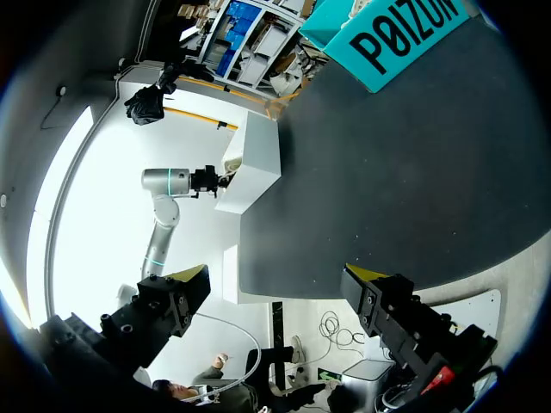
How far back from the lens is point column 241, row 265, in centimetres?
~77.5 centimetres
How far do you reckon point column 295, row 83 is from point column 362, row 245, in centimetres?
~246.3 centimetres
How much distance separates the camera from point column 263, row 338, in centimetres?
~151.7 centimetres
